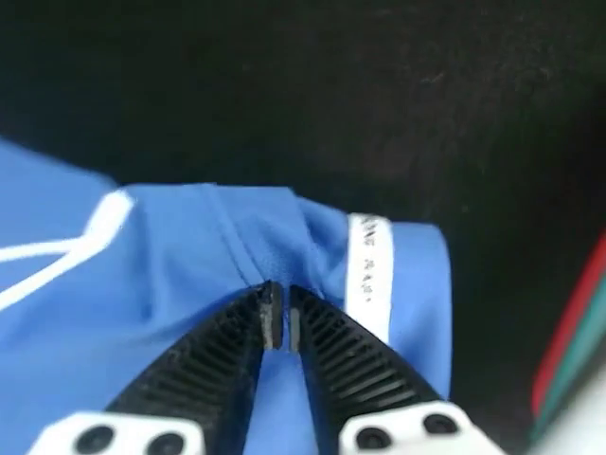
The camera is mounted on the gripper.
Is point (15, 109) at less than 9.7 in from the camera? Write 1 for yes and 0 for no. 1
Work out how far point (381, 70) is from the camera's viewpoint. About 12.9 cm.
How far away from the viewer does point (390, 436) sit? About 7.4 cm.
